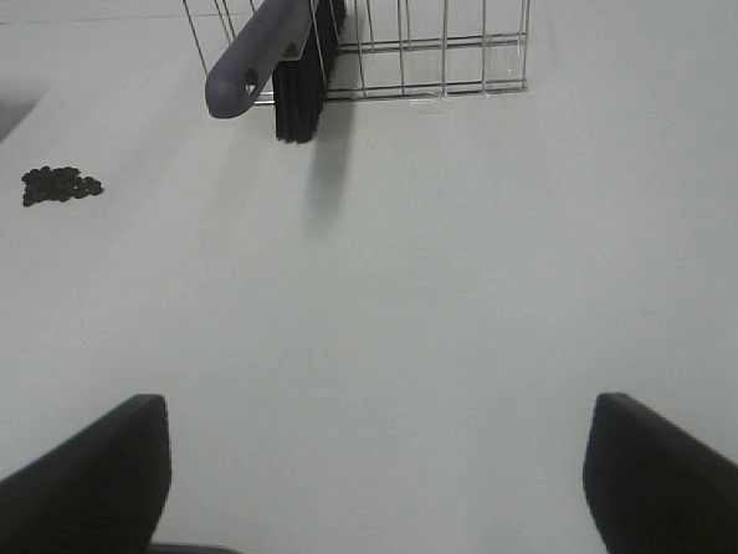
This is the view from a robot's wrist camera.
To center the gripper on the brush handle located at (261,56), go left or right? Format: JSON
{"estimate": "left"}
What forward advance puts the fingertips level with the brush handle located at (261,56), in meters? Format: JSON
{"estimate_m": 0.342}
